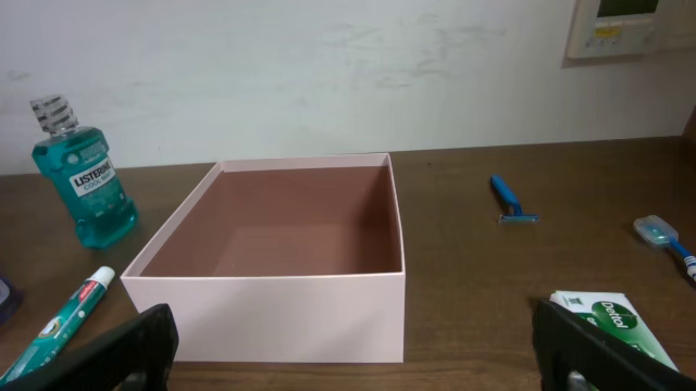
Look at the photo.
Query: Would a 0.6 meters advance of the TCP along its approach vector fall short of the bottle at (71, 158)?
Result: No
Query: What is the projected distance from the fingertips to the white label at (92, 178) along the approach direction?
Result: About 0.299 meters
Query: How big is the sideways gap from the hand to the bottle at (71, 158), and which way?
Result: Left by 0.301 meters
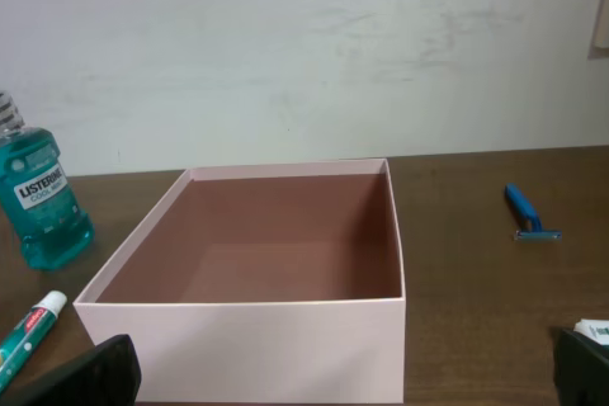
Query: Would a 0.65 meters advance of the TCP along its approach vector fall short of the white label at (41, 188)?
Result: No
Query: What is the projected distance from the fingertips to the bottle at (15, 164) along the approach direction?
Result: About 0.290 meters
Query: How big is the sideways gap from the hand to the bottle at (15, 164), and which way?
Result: Left by 0.301 meters
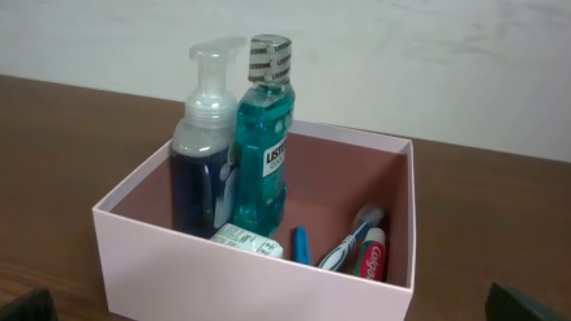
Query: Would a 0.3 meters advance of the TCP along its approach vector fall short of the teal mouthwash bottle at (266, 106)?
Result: No
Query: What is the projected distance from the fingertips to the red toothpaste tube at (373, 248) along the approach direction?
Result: About 0.220 meters
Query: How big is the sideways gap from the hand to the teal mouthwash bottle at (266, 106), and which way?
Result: Right by 0.003 meters
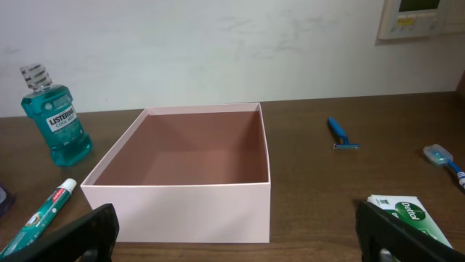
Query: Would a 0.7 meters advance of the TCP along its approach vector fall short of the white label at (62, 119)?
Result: No
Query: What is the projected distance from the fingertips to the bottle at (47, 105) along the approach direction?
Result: About 0.290 meters
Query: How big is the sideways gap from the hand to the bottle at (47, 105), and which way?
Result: Left by 0.301 meters
